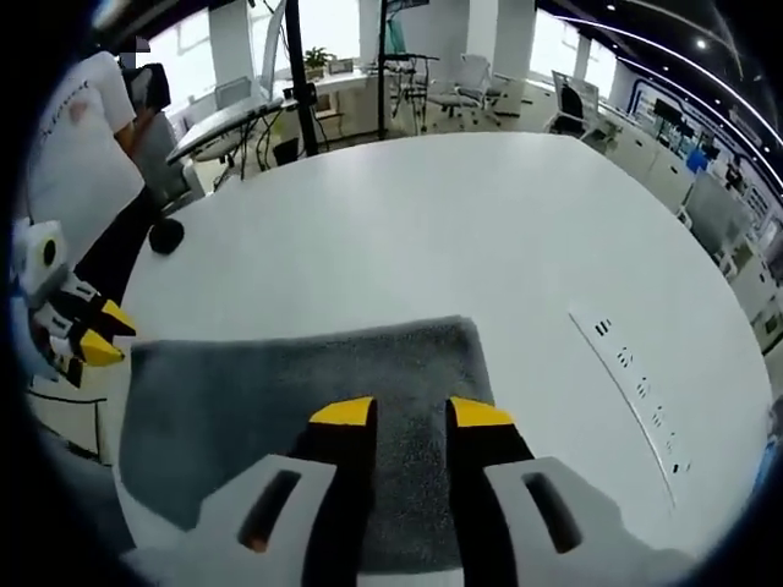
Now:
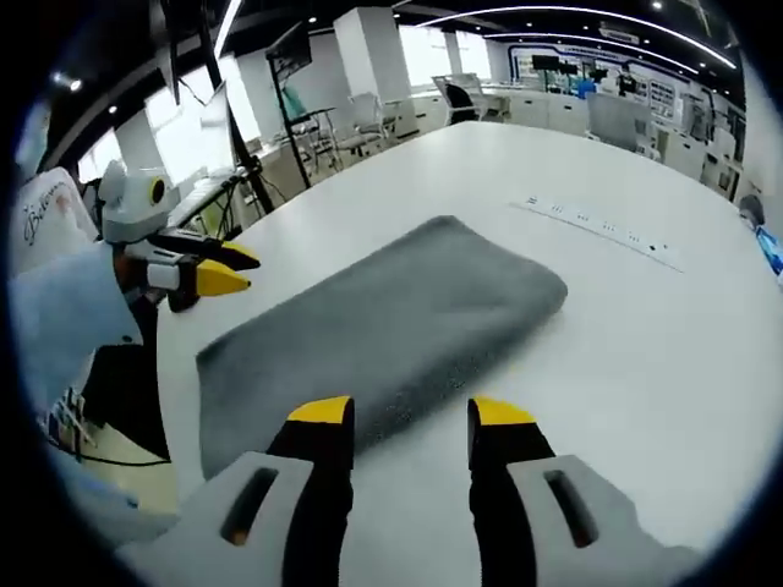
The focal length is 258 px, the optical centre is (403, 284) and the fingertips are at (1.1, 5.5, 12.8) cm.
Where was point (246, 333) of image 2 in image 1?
[176, 357]
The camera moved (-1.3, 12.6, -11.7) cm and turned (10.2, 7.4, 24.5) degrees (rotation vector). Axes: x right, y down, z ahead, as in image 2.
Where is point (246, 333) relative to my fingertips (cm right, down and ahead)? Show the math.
In image 1: (176, 357)
Lens distortion: too large to triangulate
Estimated depth ~ 23.5 cm
Right of the camera ~ -16.8 cm
Down from the camera ~ 5.2 cm
From the fingertips = (right, down, depth) - fingertips = (-16.8, 5.2, 23.5) - (1.1, 5.5, 12.8) = (-17.9, -0.3, 10.7) cm
Would closing now pinch that exact spot? no
